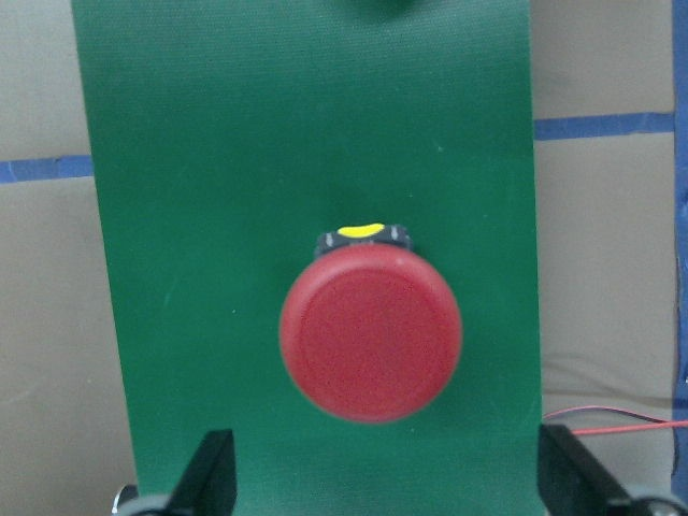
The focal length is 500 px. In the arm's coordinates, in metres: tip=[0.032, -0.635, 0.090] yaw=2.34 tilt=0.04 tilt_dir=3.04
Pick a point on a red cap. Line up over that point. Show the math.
Red cap: pixel (372, 338)
Where the gripper would land: (378, 416)
Gap right in the picture: about -0.003 m
Gap up in the picture: about 0.037 m
Picture right, in the arm's axes = (cos(yaw), sin(yaw)) = (cos(2.34), sin(2.34)) = (-0.696, 0.718)
Picture up, in the arm's axes = (-sin(yaw), cos(yaw)) = (-0.718, -0.696)
Move = gap right * picture right + gap up * picture up = -0.003 * (-0.696, 0.718) + 0.037 * (-0.718, -0.696) = (-0.024, -0.028) m
Target = tip + move = (0.032, -0.635) + (-0.024, -0.028) = (0.008, -0.663) m
Length of the move = sqrt((-0.024)^2 + (-0.028)^2) = 0.037 m
Lined up to begin with (within 0.02 m)? 0.037 >= 0.02, so no
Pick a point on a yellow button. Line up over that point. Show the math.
Yellow button: pixel (363, 230)
Where the gripper would land: (378, 416)
Gap right in the picture: about -0.004 m
Gap up in the picture: about 0.066 m
Picture right, in the arm's axes = (cos(yaw), sin(yaw)) = (cos(2.34), sin(2.34)) = (-0.696, 0.718)
Picture up, in the arm's axes = (-sin(yaw), cos(yaw)) = (-0.718, -0.696)
Move = gap right * picture right + gap up * picture up = -0.004 * (-0.696, 0.718) + 0.066 * (-0.718, -0.696) = (-0.045, -0.049) m
Target = tip + move = (0.032, -0.635) + (-0.045, -0.049) = (-0.013, -0.684) m
Length of the move = sqrt((-0.045)^2 + (-0.049)^2) = 0.067 m
Lined up to begin with (within 0.02 m)? 0.067 >= 0.02, so no
